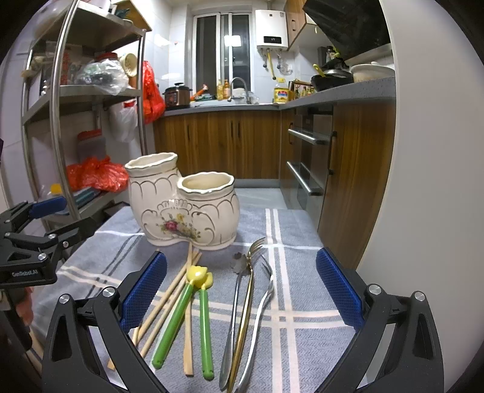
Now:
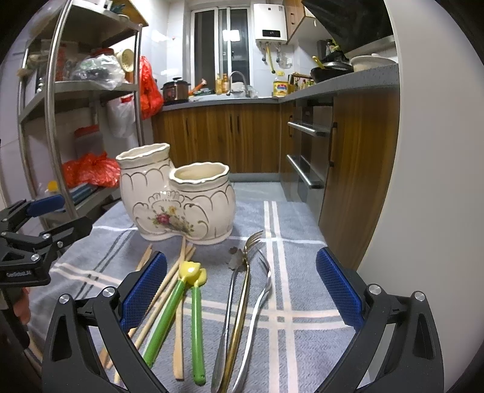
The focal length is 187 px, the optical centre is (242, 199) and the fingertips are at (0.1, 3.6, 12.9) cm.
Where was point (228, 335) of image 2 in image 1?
[234, 333]
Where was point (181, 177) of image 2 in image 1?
[189, 186]
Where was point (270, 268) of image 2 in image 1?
[272, 272]
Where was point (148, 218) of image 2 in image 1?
[156, 224]
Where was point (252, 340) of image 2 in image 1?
[257, 337]
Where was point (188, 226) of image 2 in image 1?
[195, 232]
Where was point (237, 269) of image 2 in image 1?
[242, 273]
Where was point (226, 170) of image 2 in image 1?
[231, 180]
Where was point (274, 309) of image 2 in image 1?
[276, 309]
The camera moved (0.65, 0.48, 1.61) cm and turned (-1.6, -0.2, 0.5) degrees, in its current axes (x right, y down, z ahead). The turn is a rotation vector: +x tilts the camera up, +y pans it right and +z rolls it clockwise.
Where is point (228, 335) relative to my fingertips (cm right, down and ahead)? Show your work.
Same point in image 1: (234, 333)
Lens distortion: too large to triangulate
Depth ≈ 13.7 cm
Right of the camera ≈ -1.3 cm
Down from the camera ≈ 12.4 cm
From the fingertips = (right, down, depth) - fingertips = (-1.3, 12.4, 13.7) - (0.1, 3.6, 12.9) = (-1.4, 8.8, 0.8) cm
Between the fingers? no
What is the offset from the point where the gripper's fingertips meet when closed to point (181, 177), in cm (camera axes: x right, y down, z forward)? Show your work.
Same point in image 1: (189, 186)
Lens distortion: small
Without the rotation = (189, 186) rotated by (1.6, 0.2, -0.5) degrees = (189, 181)
Shift in x = 189 - 181 = 8 px, too small to triangulate
Depth ≈ 25.9 cm
Right of the camera ≈ -8.8 cm
Down from the camera ≈ -3.2 cm
From the fingertips = (right, down, depth) - fingertips = (-8.8, -3.2, 25.9) - (0.1, 3.6, 12.9) = (-8.9, -6.8, 13.0) cm
Between the fingers? no
